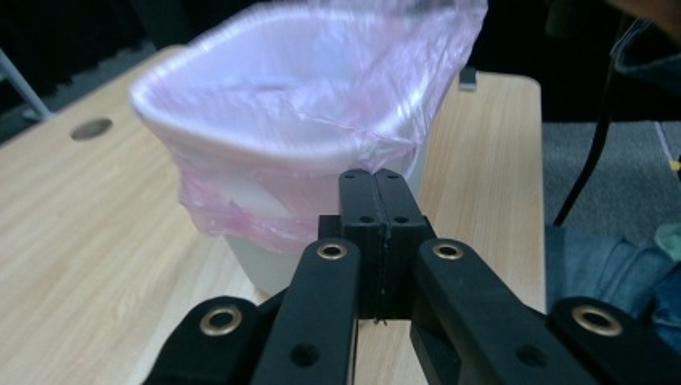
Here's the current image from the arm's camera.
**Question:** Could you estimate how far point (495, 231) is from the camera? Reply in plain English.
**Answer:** Point (495, 231) appears at a camera distance of 0.28 m.

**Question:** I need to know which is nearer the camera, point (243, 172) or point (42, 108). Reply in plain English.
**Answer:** From the camera's viewpoint, the closer of point (243, 172) and point (42, 108) is point (243, 172).

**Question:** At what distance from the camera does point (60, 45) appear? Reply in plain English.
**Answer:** The depth at point (60, 45) is 1.93 m.

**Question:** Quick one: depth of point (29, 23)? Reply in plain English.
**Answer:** Along the camera's viewing axis, point (29, 23) is 1.78 m out.

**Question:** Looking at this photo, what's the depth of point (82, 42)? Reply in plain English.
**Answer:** Seen from the camera, point (82, 42) lies at a depth of 2.03 m.

